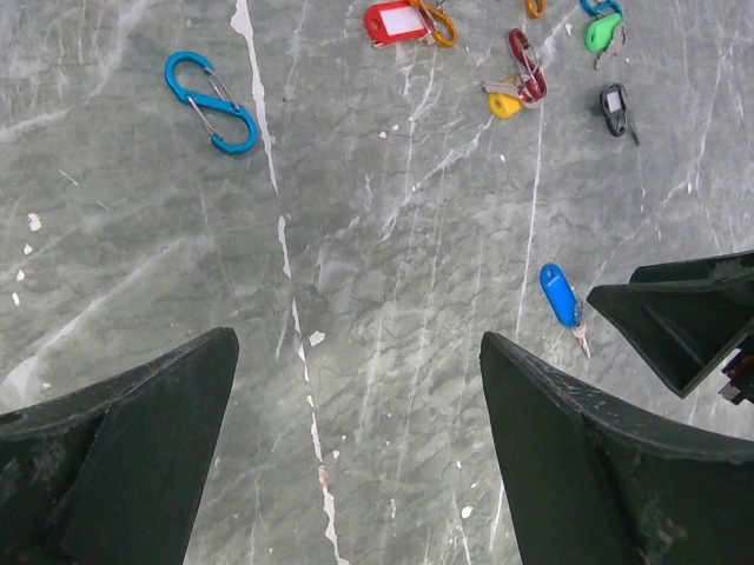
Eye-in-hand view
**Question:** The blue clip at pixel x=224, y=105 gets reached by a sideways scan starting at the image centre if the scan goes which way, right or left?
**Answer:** Left

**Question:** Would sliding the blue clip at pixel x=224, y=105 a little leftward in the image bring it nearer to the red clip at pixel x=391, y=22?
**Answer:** No

